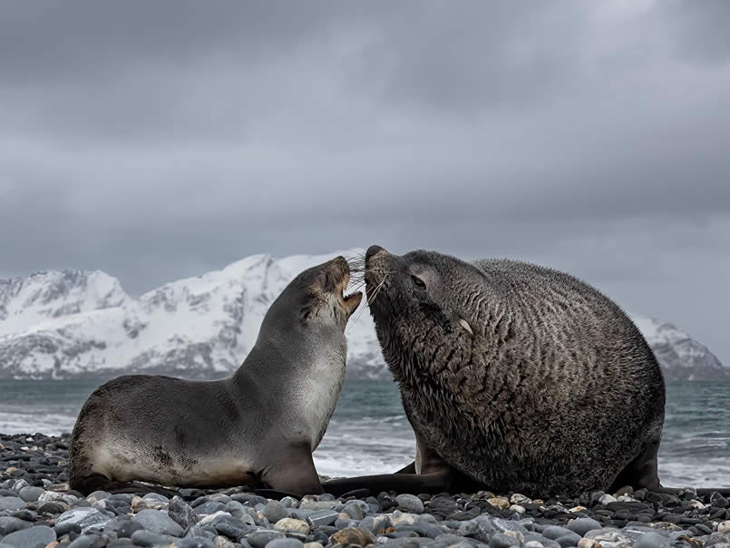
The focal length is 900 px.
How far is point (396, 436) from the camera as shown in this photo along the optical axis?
2426 centimetres

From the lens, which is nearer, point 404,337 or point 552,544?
point 552,544

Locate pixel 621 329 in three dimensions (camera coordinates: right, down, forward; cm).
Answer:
(214, 47, 751)

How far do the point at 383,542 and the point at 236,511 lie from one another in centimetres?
120

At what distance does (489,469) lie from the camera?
7.23 metres

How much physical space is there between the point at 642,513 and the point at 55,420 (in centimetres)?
2999

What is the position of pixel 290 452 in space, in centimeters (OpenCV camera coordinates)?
(-59, 141, 713)

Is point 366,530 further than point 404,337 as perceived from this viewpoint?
No

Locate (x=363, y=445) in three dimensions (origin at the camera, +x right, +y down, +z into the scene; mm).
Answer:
(-41, 3895, 20438)

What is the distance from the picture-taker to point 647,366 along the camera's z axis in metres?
7.44

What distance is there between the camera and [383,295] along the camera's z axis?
7.14 m

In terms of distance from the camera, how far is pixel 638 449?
749 centimetres

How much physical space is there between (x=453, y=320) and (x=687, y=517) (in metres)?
2.21

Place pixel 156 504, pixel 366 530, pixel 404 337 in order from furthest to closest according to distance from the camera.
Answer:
pixel 404 337 > pixel 156 504 > pixel 366 530

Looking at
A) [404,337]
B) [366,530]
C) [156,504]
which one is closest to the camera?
[366,530]

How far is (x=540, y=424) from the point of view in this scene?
22.9 feet

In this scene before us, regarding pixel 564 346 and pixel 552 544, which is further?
pixel 564 346

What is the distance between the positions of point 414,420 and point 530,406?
3.42 feet

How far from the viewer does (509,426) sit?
6999 mm

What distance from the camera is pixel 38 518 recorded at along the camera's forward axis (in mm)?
5488

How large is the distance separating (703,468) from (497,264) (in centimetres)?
960

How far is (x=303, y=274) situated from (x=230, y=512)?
9.66 feet

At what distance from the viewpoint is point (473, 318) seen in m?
7.02
